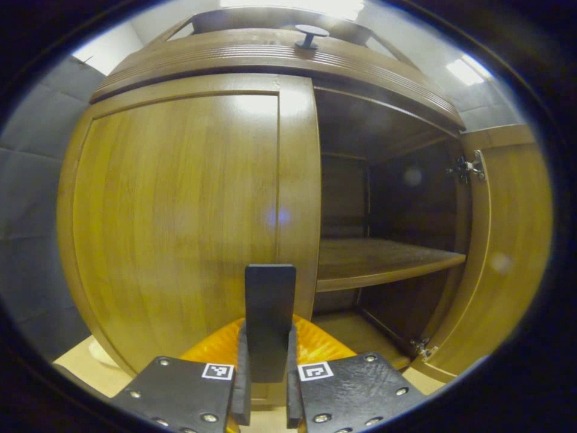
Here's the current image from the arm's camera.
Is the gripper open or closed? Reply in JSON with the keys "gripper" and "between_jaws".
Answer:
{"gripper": "closed", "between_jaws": "black rectangular piece"}
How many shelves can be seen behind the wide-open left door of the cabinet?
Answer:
The left door is shut; the right one is open, showing one shelf.
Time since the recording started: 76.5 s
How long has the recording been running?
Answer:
76.5 s
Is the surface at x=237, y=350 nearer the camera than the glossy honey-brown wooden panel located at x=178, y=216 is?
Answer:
Yep
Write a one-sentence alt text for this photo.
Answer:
A gripper with a black rectangular piece between its jaws faces a brown wooden cabinet with its right door open.
